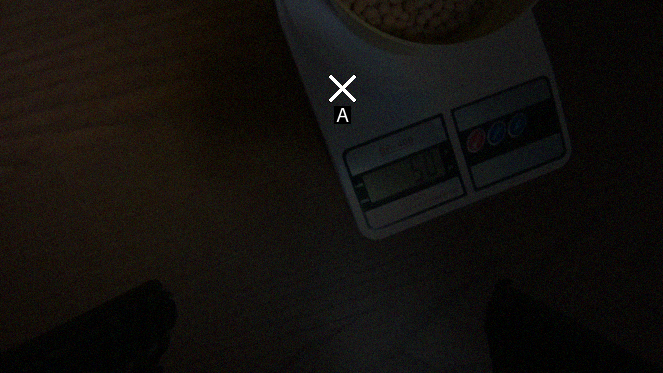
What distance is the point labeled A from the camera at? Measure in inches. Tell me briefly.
The range from the camera to the point labeled A is 8.0 inches.
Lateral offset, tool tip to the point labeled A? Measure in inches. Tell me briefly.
Measured left/right from the fingertips, the point labeled A sits 0.2 inches to the right.
